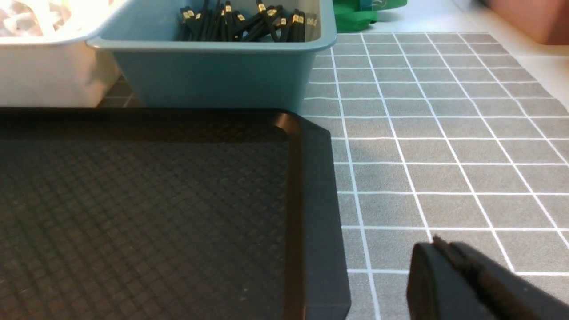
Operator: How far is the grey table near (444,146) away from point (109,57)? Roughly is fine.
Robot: Roughly 362 mm.
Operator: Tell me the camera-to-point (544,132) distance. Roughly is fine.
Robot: Estimated at 419 mm.
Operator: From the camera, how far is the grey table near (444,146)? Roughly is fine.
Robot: About 401 mm.
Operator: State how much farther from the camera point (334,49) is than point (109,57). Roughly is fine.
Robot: About 139 mm further away.
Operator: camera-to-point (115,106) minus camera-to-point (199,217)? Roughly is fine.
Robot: My estimate is 125 mm.
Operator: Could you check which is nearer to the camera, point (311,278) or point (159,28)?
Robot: Point (311,278), I think.
